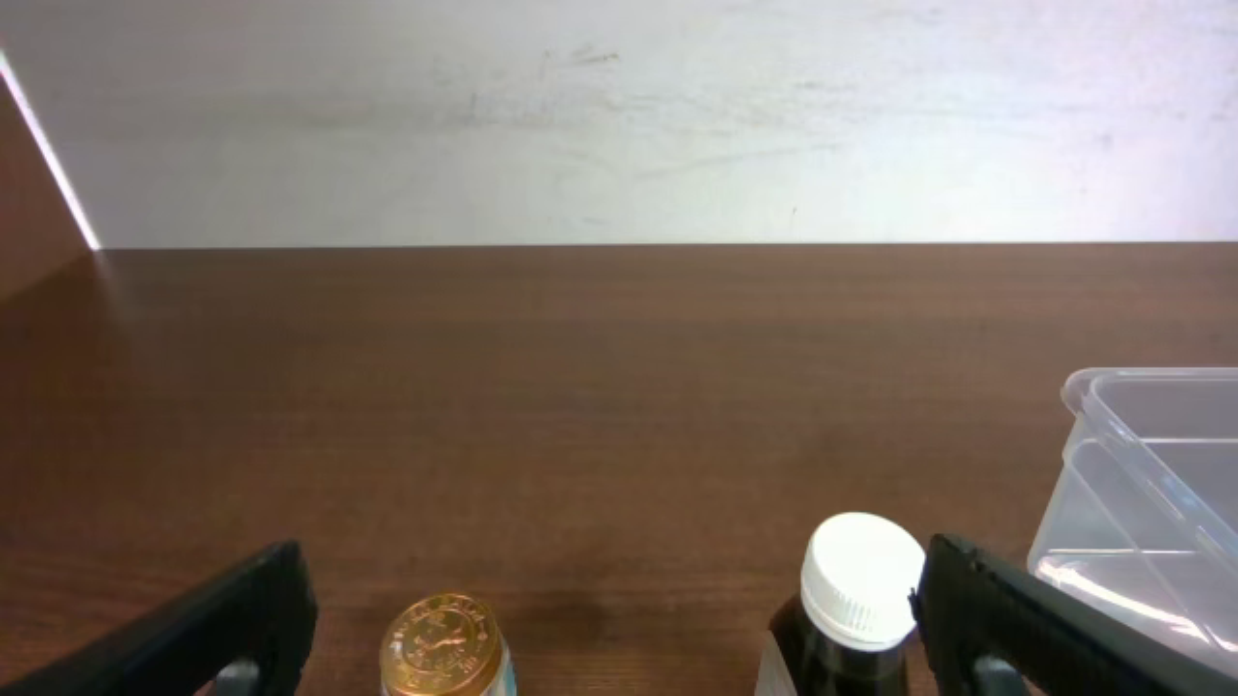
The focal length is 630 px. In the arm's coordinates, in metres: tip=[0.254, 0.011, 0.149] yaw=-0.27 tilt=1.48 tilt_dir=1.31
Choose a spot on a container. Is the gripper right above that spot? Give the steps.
Container: at (445, 658)
Spot straight below the gripper: below the image
Offset right in the image ≈ -0.057 m
Offset up in the image ≈ 0.056 m
Image right, in the arm's axes = (cos(yaw), sin(yaw)) = (cos(-0.27), sin(-0.27)) = (0.964, -0.267)
Image up, in the arm's axes = (-sin(yaw), cos(yaw)) = (0.267, 0.964)
Move = offset right × image right + offset up × image up = -0.057 × (0.964, -0.267) + 0.056 × (0.267, 0.964) = (-0.040, 0.069) m
Goal = tip + move = (0.254, 0.011) + (-0.040, 0.069) = (0.214, 0.080) m
Distance to move = √((-0.040)² + 0.069²) = 0.080 m
Lined up (within 0.02 m)? 0.080 ≥ 0.02, so no
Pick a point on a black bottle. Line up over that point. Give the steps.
Black bottle: at (840, 627)
Spot straight below the gripper: below the image
Offset right in the image ≈ 0.055 m
Offset up in the image ≈ 0.034 m
Image right, in the arm's axes = (cos(yaw), sin(yaw)) = (cos(-0.27), sin(-0.27)) = (0.964, -0.267)
Image up, in the arm's axes = (-sin(yaw), cos(yaw)) = (0.267, 0.964)
Move = offset right × image right + offset up × image up = 0.055 × (0.964, -0.267) + 0.034 × (0.267, 0.964) = (0.062, 0.018) m
Goal = tip + move = (0.254, 0.011) + (0.062, 0.018) = (0.316, 0.029) m
Distance to move = √(0.062² + 0.018²) = 0.065 m
Lined up to begin with (within 0.02 m)? 0.065 ≥ 0.02, so no
